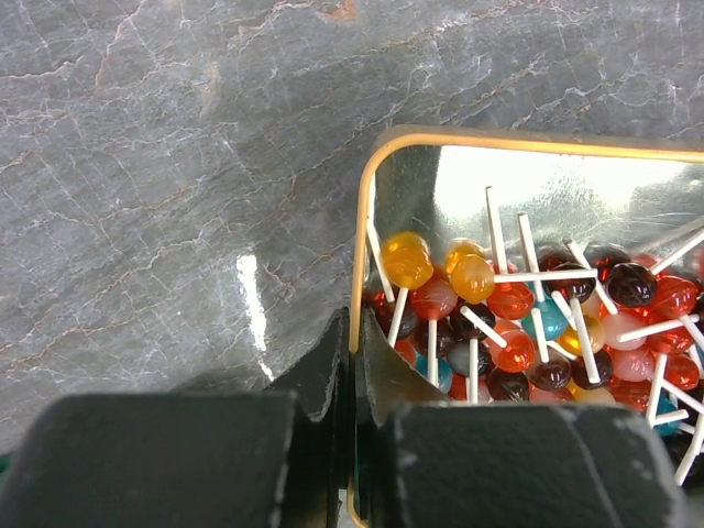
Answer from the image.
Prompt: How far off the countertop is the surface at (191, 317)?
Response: 0.000 metres

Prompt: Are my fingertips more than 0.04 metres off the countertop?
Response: yes

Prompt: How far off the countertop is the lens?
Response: 0.227 metres

